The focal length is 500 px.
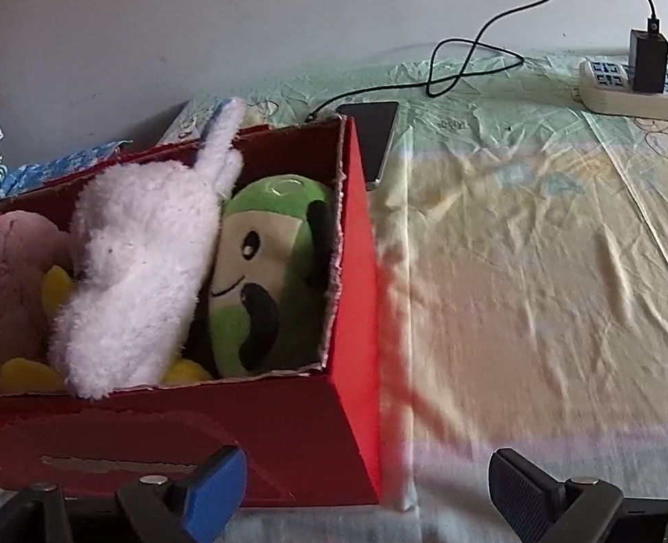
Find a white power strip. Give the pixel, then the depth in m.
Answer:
(647, 106), 0.469 m

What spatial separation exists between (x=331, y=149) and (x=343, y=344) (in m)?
0.155

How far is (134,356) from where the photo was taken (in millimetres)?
185

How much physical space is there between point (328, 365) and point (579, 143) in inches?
16.29

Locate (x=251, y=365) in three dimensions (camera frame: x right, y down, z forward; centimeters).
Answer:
(-3.5, 3.9, 20.9)

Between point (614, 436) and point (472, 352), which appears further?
point (472, 352)

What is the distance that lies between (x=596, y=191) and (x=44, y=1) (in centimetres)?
79.6

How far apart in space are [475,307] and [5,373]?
29.5cm

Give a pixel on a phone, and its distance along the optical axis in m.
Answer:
[375, 138], 0.509 m

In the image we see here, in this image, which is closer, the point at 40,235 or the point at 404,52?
the point at 40,235

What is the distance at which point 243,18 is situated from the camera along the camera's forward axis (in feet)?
2.131

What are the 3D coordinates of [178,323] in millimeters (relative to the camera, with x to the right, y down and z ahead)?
(-66, 21, 210)

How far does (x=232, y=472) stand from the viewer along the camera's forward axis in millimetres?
114

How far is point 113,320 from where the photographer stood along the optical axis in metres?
0.177

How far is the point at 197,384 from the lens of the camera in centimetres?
17.7

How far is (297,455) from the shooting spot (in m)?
0.211

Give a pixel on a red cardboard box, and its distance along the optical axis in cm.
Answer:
[245,425], 19.3 cm

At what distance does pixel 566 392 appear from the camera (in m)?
0.279

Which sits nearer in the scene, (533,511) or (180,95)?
(533,511)

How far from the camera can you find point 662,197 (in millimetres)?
387
